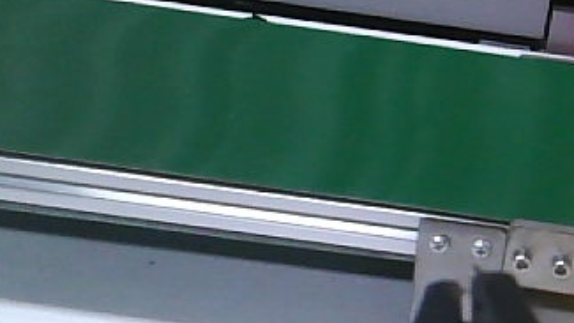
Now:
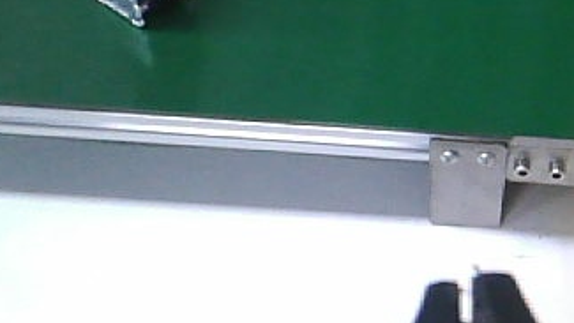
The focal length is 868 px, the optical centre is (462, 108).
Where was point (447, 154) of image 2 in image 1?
[438, 240]
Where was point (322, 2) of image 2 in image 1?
[315, 104]
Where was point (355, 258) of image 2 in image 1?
out of view
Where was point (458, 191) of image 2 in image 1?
hidden
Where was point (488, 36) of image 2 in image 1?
[488, 143]
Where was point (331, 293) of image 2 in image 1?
out of view
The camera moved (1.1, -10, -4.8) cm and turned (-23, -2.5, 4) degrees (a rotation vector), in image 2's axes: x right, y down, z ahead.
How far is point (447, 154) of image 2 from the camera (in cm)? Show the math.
Match in image 1: (438, 240)
Lens distortion: small
Without the rotation = (438, 240) rotated by (23, 2.5, -4) degrees = (473, -114)
Disparity in y = -114 - 154 = -268 px
Pixels from centre = -114 - 108 = -222 px
Depth = (focal length · move down - pixels from centre · move ahead) / disparity = (868 · (-10) - (-222) · (-4.8)) / (-268) = (-8680 - 1065.6) / (-268) = -9745.6 / (-268) = 36.4 cm
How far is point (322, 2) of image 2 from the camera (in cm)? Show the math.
Match in image 1: (315, 104)
Lens distortion: small
Without the rotation = (315, 104) rotated by (23, 2.5, -4) degrees = (330, -253)
Disparity in y = -253 - 2 = -255 px
Pixels from centre = -253 - 108 = -361 px
Depth = (focal length · move down - pixels from centre · move ahead) / disparity = (868 · (-10) - (-361) · (-4.8)) / (-255) = (-8680 - 1732.8) / (-255) = -10412.8 / (-255) = 40.8 cm
